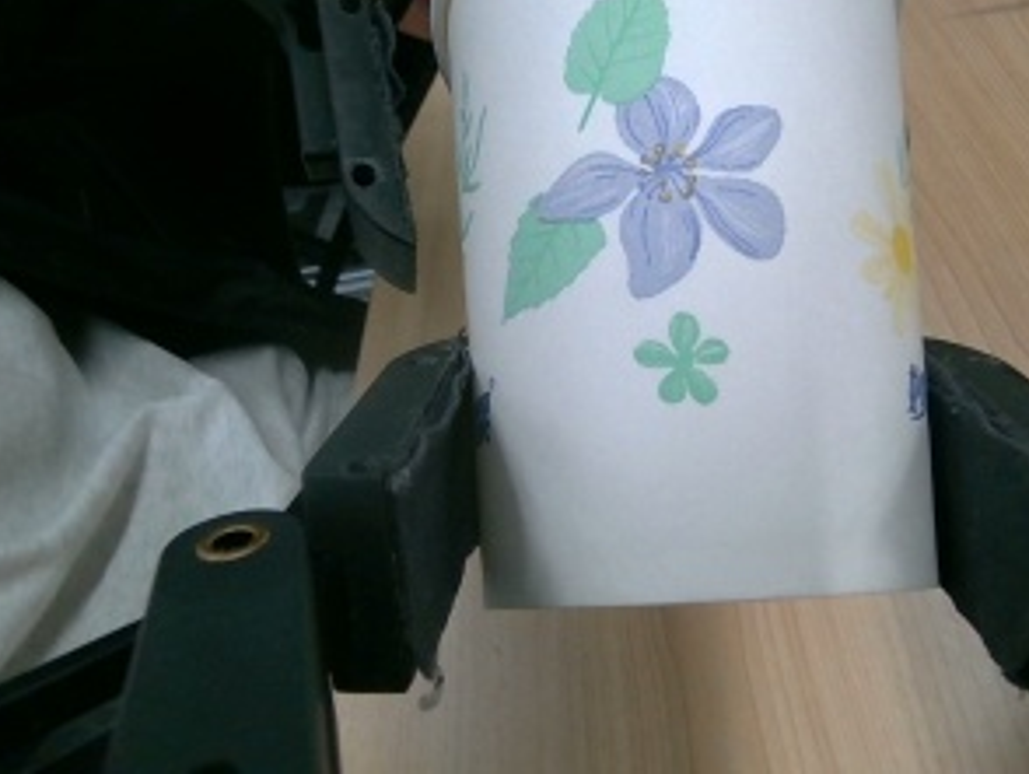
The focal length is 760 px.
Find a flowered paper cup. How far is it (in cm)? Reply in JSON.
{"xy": [670, 64], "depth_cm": 7.6}
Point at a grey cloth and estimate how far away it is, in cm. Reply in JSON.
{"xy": [64, 453], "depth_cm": 24.3}
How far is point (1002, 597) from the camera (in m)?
0.07
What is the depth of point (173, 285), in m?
0.30
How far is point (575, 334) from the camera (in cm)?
7.7
